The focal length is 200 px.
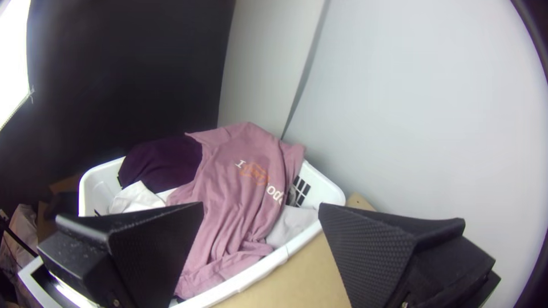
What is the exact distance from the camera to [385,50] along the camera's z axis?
40.7 centimetres

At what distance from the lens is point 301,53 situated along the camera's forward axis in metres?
0.641

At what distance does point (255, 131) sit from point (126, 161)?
0.396 meters

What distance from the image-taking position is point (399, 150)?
1.503 ft

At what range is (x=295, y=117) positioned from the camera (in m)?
0.759

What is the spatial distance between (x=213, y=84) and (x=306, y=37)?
66.6cm

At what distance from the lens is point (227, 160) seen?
542 mm

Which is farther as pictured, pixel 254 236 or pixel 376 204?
pixel 376 204

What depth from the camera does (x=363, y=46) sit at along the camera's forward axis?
453 millimetres

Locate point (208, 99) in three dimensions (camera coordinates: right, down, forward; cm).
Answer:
(-31.4, -35.8, 113.5)

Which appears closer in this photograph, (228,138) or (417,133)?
(417,133)

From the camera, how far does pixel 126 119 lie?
833mm

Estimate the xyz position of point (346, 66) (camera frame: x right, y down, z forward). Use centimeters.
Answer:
(26.8, -28.4, 52.4)

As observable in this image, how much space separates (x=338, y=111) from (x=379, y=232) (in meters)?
0.609

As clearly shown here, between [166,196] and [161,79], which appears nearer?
[166,196]

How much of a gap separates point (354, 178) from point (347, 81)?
319 millimetres

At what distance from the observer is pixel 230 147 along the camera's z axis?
0.573 metres

